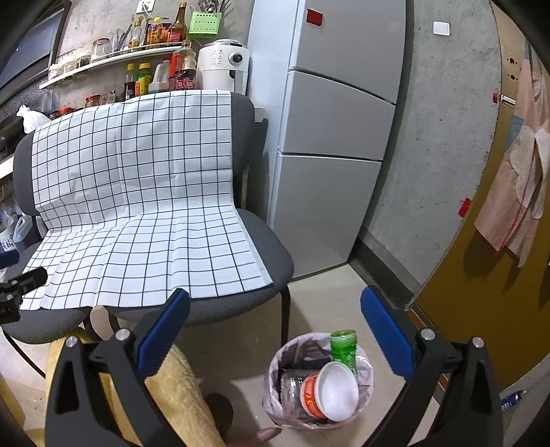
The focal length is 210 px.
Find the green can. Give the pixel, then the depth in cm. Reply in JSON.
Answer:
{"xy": [343, 348], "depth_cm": 42.6}

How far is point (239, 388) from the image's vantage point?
57.3 cm

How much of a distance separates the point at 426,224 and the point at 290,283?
0.696m

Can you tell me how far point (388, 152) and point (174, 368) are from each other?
1.106 meters

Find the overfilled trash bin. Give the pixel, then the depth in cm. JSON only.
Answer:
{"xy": [317, 380], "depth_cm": 33.6}

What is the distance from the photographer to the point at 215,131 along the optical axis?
53.8 centimetres

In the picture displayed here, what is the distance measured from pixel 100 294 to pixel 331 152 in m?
0.759

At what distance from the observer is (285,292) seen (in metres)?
0.419

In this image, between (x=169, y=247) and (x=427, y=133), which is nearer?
(x=169, y=247)

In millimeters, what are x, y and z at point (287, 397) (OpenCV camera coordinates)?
(29, 350, 348)

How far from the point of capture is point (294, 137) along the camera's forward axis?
0.591m

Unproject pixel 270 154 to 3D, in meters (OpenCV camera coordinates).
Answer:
(-0.015, -0.264, 0.691)

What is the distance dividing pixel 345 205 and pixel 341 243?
23.9 cm

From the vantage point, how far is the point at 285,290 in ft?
1.367

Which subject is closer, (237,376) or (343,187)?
(237,376)

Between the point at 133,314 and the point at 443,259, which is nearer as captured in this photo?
the point at 133,314

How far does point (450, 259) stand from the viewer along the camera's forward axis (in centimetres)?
63.1

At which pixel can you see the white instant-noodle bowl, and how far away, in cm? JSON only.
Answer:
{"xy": [333, 386], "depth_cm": 38.1}

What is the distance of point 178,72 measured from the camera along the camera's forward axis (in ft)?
1.847

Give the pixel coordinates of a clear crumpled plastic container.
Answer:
[292, 386]

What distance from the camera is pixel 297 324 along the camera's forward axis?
82.1 centimetres
